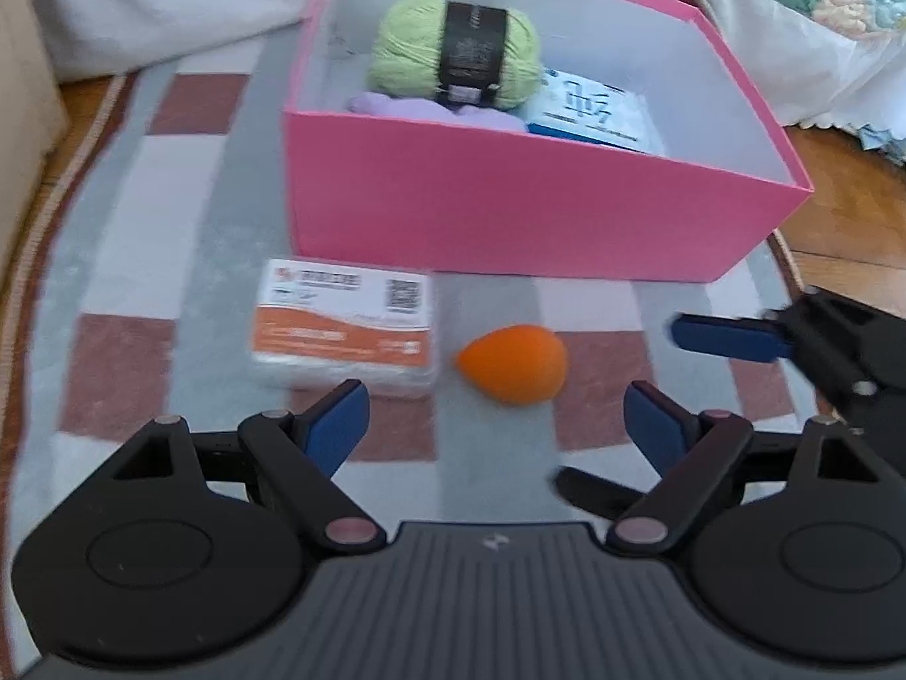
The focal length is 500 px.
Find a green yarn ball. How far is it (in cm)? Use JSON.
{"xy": [455, 49], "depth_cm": 29.3}
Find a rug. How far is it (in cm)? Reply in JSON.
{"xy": [157, 275], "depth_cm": 22.9}
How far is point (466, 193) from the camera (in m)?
0.221
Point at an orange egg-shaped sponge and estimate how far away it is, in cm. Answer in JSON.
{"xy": [513, 365], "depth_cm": 23.5}
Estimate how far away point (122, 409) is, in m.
0.188
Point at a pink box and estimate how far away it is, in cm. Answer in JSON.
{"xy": [521, 222], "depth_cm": 24.5}
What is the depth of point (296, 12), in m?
0.339
